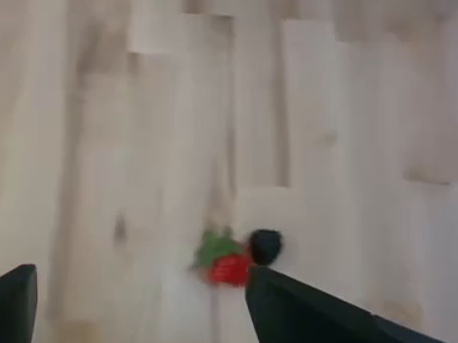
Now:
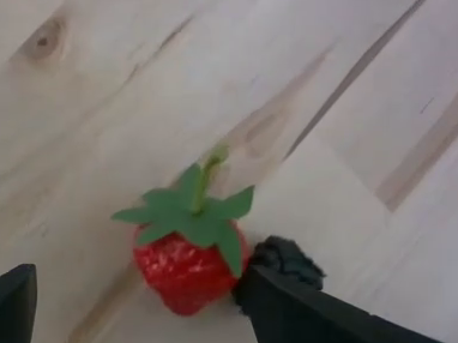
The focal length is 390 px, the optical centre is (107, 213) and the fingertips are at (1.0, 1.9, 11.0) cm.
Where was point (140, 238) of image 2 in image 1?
[206, 269]
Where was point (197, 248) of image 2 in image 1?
[226, 257]
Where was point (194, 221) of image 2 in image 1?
[218, 250]
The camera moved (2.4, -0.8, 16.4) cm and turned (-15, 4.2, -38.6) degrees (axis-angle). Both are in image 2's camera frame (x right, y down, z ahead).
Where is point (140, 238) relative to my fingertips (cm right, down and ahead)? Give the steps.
In image 1: (206, 269)
Lens distortion: small, but the parallax is too slight for a reliable depth
Depth by eye ≈ 11.4 cm
Right of the camera = (x - centre x) × depth / focal length = (140 - 107) × 11.4 / 390 = 1.0 cm
Down from the camera = (y - centre y) × depth / focal length = (238 - 213) × 11.4 / 390 = 0.7 cm
Offset = (right, down, depth) - fingertips = (1.0, 0.7, 11.4) - (1.0, 1.9, 11.0) = (0.0, -1.2, 0.4) cm
If I closed now, would that point be between the fingertips? maybe
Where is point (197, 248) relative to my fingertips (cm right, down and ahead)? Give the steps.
In image 1: (226, 257)
Lens distortion: small
Corrected for the turn = (226, 257) rotated by (15, -4.2, 38.6) degrees = (177, 216)
Disparity in y = 216 - 248 = -32 px
Pixels from centre = 216 - 213 = 3 px
Depth = (focal length × move down - pixels from centre × move ahead) / disparity = (390 × (-0.8) - 3 × 16.4) / (-32) = (-312 - 49.2) / (-32) = -361.2 / (-32) = 11.3 cm
Right of the camera = (x - centre x) × depth / focal length = (197 - 107) × 11.3 / 390 = 2.6 cm
Down from the camera = (y - centre y) × depth / focal length = (248 - 213) × 11.3 / 390 = 1.0 cm
Offset = (right, down, depth) - fingertips = (2.6, 1.0, 11.3) - (1.0, 1.9, 11.0) = (1.6, -0.9, 0.3) cm
If I closed now, would that point be between the fingertips? maybe
